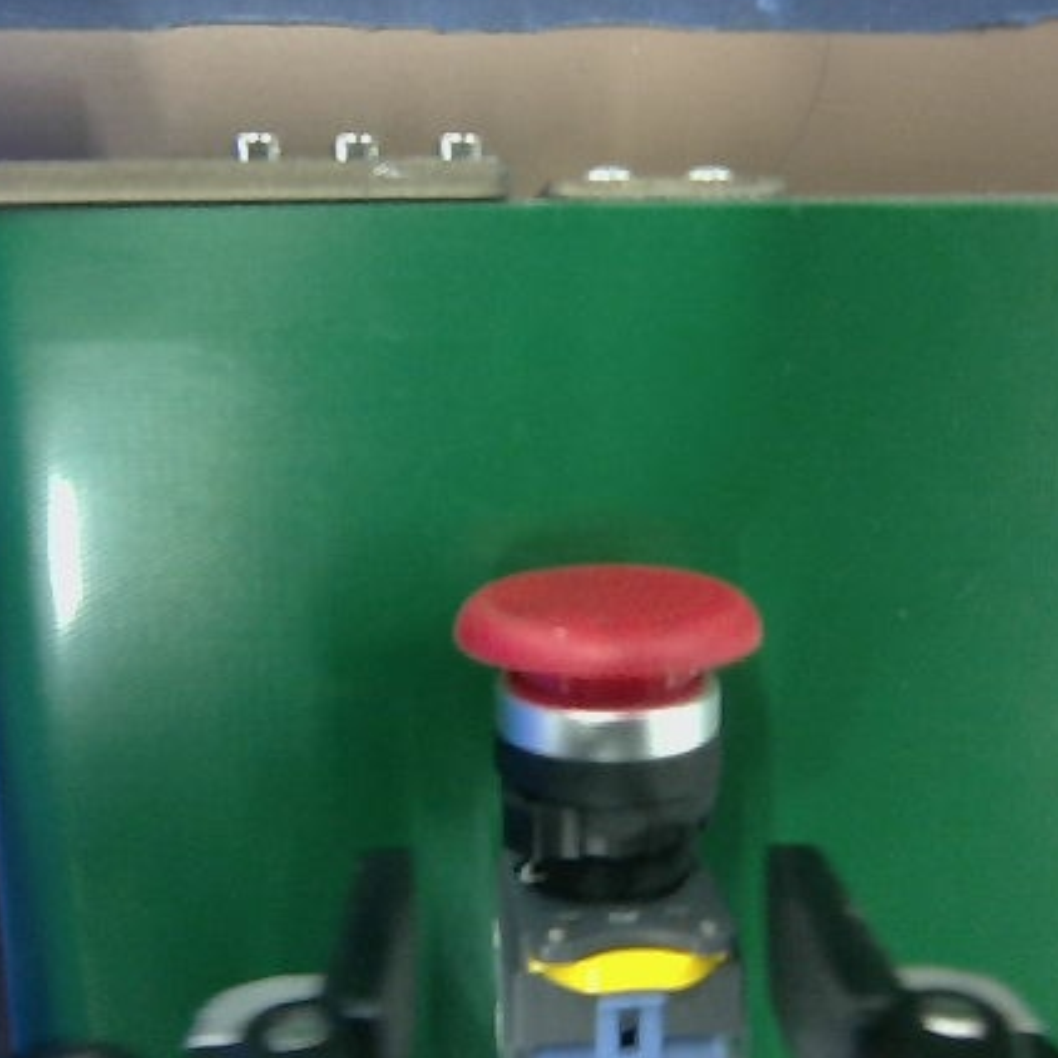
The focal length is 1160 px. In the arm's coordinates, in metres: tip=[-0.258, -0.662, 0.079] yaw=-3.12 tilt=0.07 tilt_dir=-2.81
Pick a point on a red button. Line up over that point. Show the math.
Red button: at (602, 623)
Spot straight below the gripper: (585, 917)
Offset right in the picture ≈ 0.001 m
Offset up in the picture ≈ 0.044 m
Picture right, in the arm's axes = (cos(yaw), sin(yaw)) = (cos(-3.12), sin(-3.12)) = (-1.000, -0.022)
Picture up, in the arm's axes = (-sin(yaw), cos(yaw)) = (0.022, -1.000)
Move = offset right × picture right + offset up × picture up = 0.001 × (-1.000, -0.022) + 0.044 × (0.022, -1.000) = (0.000, -0.044) m
New position = tip + move = (-0.258, -0.662) + (0.000, -0.044) = (-0.258, -0.706) m
Length of the move = √(0.000² + (-0.044)²) = 0.044 m
Lined up before moving (within 0.02 m)? 0.044 ≥ 0.02, so no
